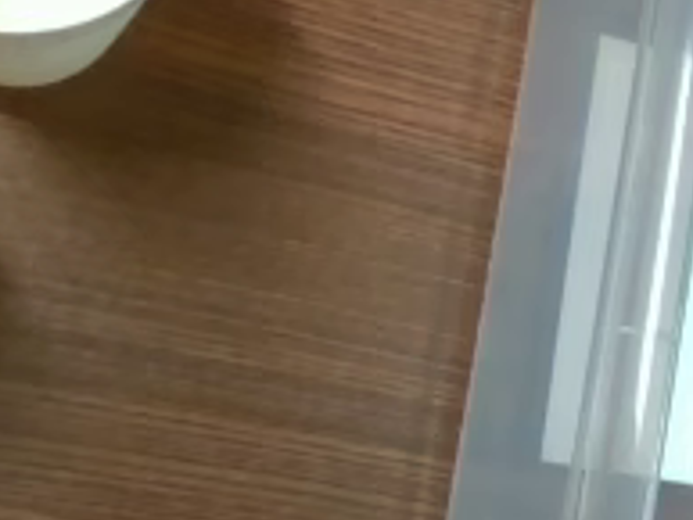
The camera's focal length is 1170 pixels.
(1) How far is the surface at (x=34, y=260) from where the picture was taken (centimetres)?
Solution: 29.8cm
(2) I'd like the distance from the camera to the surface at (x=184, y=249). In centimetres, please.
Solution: 30.7cm
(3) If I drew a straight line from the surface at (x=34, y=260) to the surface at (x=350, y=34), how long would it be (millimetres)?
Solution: 105mm
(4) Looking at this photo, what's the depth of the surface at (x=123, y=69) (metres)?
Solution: 0.309m
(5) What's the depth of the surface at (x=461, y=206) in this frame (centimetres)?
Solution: 32.7cm
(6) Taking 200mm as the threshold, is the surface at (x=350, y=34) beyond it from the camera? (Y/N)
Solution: Y
